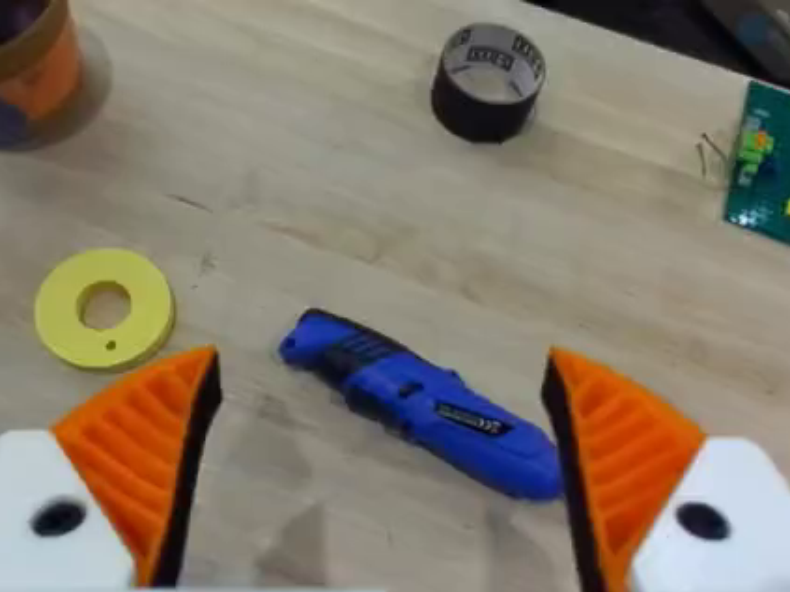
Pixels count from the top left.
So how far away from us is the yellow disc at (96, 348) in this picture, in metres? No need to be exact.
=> Looks like 0.45 metres.
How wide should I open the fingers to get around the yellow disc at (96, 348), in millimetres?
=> Close to 89 millimetres.
